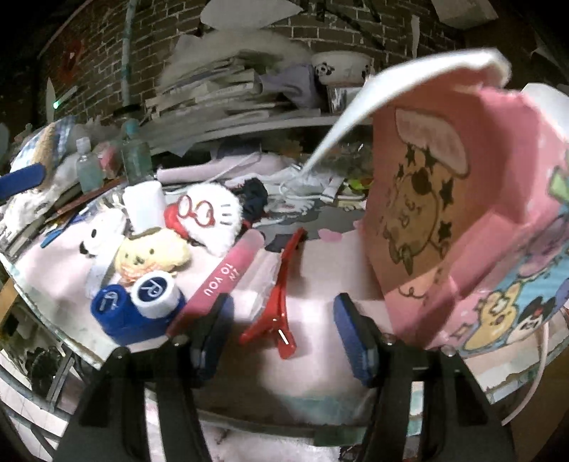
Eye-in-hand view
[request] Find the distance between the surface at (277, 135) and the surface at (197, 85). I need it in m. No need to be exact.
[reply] 0.19 m
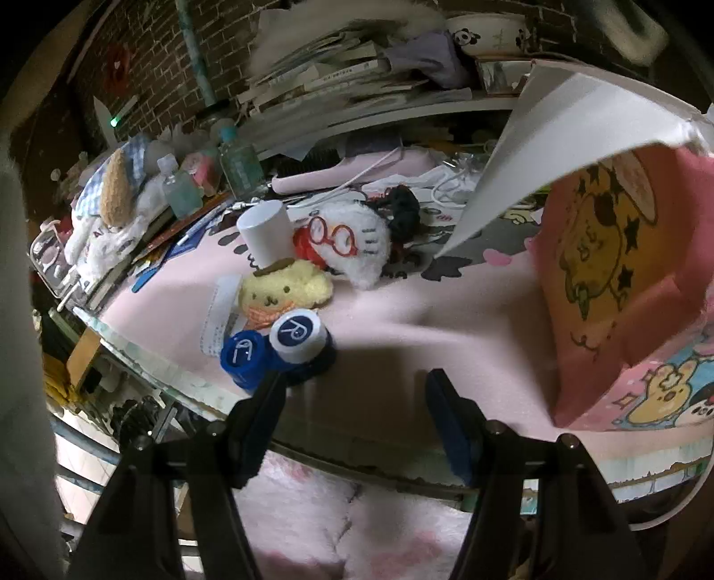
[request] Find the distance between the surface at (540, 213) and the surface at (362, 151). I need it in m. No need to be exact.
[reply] 0.22 m
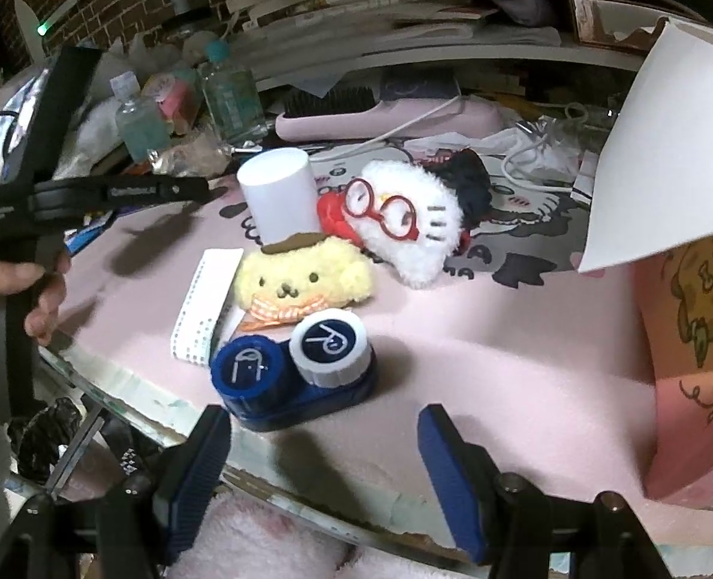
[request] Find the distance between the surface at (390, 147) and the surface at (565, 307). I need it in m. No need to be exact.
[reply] 0.19 m
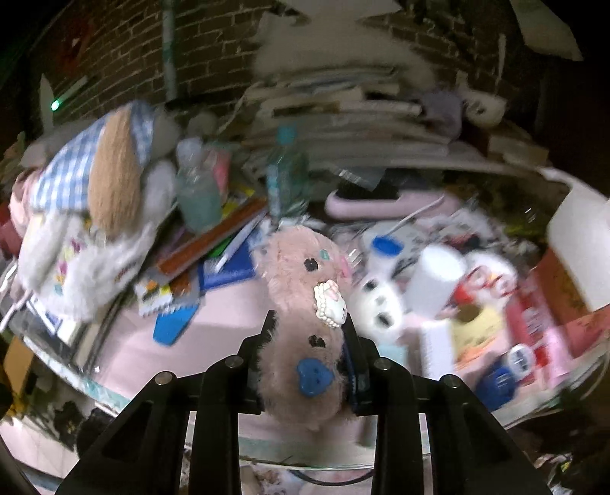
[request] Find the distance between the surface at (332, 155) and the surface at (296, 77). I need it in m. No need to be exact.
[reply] 0.14 m
